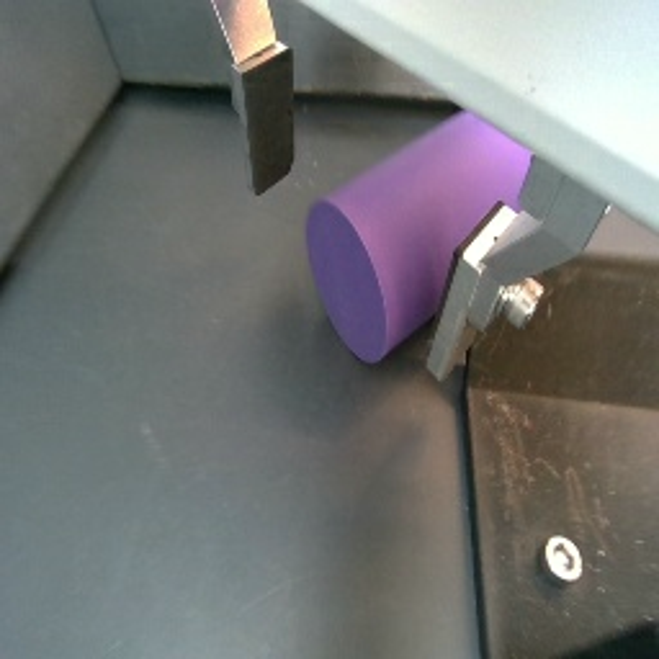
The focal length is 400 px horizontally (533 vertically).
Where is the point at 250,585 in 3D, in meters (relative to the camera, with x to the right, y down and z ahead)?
(-0.022, 0.059, 0.124)

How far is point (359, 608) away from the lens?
0.398ft

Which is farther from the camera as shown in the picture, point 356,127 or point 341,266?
point 356,127

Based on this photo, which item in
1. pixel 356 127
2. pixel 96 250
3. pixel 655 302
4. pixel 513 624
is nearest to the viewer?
pixel 513 624

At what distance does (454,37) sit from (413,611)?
114mm

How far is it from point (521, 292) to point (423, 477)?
5.9 centimetres

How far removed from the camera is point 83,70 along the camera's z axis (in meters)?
0.235

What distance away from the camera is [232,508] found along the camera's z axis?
13.6cm

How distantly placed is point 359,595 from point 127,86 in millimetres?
272

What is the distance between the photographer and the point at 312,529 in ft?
0.434

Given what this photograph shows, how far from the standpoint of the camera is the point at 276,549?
12.9 cm

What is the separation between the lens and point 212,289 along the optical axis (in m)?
0.182

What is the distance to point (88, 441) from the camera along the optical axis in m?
0.147

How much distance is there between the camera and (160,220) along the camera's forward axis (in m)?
0.204

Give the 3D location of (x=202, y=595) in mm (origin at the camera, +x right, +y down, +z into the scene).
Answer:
(-37, 61, 123)

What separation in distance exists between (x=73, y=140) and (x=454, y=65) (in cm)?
22.5

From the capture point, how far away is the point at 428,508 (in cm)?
13.5

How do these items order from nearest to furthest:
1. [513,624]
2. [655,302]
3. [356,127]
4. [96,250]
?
[513,624] → [655,302] → [96,250] → [356,127]

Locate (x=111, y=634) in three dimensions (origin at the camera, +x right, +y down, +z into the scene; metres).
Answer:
(-0.062, 0.067, 0.118)

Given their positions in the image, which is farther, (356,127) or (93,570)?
(356,127)

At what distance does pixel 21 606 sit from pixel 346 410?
11.3cm

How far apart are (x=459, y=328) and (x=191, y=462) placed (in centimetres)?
9.8

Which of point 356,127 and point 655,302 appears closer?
point 655,302
